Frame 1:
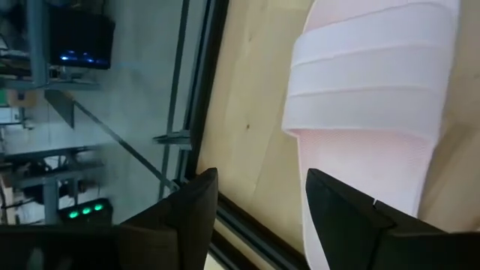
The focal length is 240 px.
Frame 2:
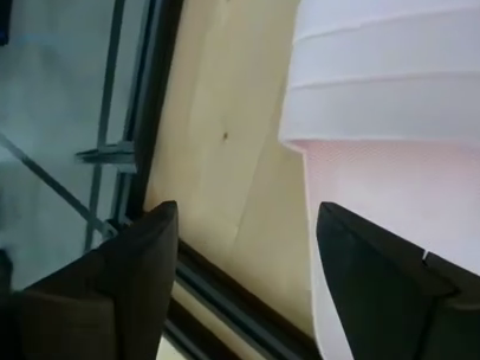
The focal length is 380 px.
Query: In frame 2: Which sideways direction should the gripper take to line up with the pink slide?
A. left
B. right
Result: B. right
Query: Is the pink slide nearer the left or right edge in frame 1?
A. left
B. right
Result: B. right
